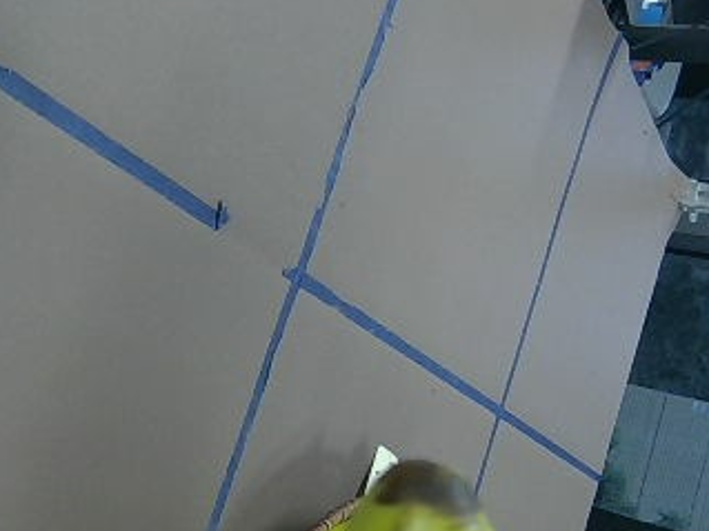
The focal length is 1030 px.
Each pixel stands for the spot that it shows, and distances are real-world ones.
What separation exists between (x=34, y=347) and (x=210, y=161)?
143mm

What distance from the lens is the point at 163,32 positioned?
49.9 centimetres

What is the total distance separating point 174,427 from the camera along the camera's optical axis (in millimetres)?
556

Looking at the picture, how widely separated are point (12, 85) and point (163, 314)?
15.3cm

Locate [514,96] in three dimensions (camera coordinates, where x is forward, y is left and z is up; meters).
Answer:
(0.872, -0.132, 0.140)

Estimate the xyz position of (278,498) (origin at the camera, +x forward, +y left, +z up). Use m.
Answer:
(0.660, 0.049, -0.151)

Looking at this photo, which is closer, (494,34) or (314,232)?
(314,232)

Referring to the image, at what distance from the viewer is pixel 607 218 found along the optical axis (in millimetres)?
1151

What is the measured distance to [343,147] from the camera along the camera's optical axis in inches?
25.84

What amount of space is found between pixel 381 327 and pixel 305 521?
147 mm

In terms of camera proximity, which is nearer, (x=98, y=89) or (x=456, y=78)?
(x=98, y=89)

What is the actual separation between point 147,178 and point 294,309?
16.5 cm

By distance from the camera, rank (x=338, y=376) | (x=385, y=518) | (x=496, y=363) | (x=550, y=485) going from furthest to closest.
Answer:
(x=550, y=485) → (x=496, y=363) → (x=338, y=376) → (x=385, y=518)

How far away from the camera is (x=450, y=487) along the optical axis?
0.144 m

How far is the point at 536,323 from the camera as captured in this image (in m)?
1.016

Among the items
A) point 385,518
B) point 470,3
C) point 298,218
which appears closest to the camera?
point 385,518

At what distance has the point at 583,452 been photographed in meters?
1.228

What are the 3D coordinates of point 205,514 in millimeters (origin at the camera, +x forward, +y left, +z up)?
(593, 87, -145)

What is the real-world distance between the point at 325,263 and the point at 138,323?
0.173 metres

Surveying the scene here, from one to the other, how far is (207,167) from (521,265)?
1.553 feet

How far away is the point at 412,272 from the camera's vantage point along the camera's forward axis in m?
0.768

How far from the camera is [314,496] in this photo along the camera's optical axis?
69.9 centimetres

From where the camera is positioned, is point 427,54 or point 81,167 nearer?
point 81,167
